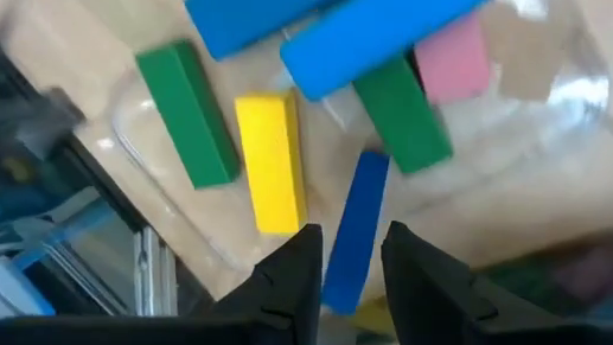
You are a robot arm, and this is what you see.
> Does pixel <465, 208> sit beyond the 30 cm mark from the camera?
Nope.
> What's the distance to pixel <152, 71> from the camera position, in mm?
About 191 mm.
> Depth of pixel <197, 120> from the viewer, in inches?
About 7.7 in.
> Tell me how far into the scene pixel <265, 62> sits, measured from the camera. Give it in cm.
About 18.8 cm.
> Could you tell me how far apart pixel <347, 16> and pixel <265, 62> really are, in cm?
About 6.1 cm.
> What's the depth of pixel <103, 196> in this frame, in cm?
About 26.7 cm.
